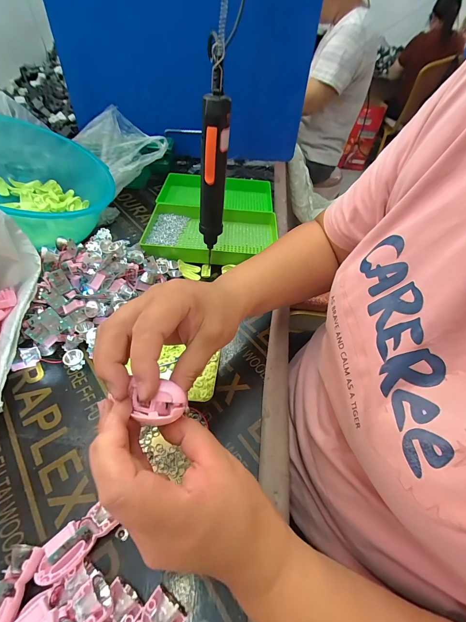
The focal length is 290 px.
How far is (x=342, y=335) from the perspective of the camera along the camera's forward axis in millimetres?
270

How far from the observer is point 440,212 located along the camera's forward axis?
21.5 centimetres

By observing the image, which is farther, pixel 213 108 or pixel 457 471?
pixel 213 108

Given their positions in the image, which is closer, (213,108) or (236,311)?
(236,311)

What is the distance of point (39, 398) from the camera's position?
1.115 ft

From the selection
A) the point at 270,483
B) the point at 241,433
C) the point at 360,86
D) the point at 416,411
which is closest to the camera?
the point at 416,411

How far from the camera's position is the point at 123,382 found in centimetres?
19.7

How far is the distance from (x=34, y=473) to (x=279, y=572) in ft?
0.832

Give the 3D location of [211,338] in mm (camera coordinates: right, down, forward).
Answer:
(-18, 23, 235)

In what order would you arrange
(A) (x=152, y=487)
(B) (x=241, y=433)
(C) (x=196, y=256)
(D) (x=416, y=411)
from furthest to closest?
(C) (x=196, y=256) > (B) (x=241, y=433) > (D) (x=416, y=411) > (A) (x=152, y=487)

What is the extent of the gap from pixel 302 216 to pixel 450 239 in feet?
2.821

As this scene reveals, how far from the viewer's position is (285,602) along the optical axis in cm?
17.9

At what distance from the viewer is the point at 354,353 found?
25.4cm

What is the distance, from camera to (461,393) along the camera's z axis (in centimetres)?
18.5

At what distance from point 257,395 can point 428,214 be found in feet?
0.853

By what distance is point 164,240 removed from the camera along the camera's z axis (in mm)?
531

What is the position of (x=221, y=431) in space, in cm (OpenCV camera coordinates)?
(-1.4, 13.9, 33.2)

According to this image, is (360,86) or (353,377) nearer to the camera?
(353,377)

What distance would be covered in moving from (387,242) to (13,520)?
42.2 centimetres

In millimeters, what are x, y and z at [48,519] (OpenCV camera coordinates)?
(-171, 193, 265)

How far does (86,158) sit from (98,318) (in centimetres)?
35.8

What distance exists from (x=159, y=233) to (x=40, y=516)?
17.21 inches

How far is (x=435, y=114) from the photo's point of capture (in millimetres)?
232
